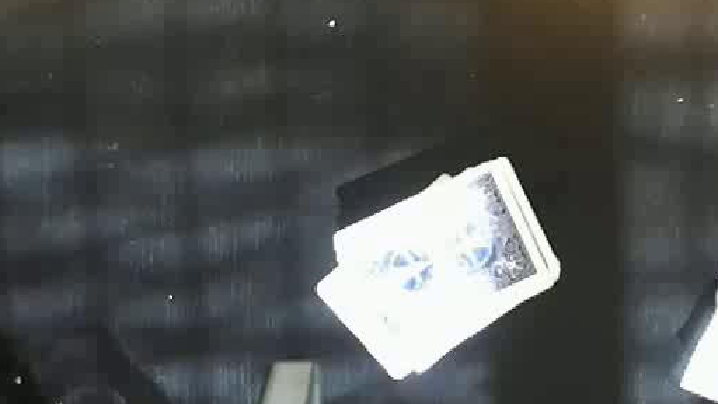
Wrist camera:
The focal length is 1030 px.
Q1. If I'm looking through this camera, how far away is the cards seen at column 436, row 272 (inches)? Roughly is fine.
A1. About 20 inches from the camera.

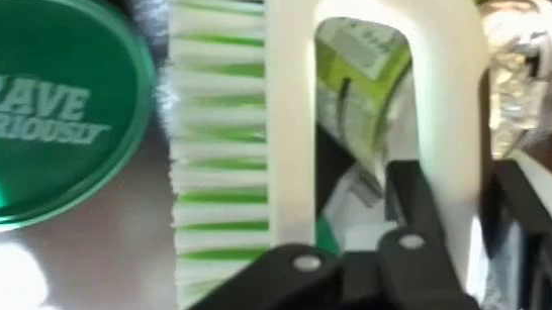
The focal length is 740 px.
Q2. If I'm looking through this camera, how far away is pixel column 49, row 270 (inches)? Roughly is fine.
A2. About 11 inches from the camera.

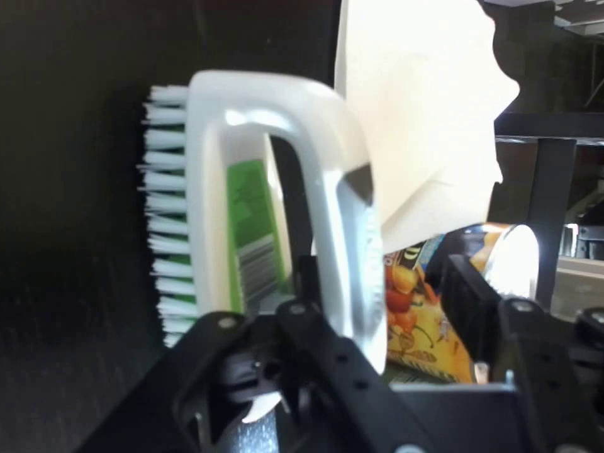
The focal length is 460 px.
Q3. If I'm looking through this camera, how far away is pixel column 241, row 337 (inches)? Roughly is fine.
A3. About 4 inches from the camera.

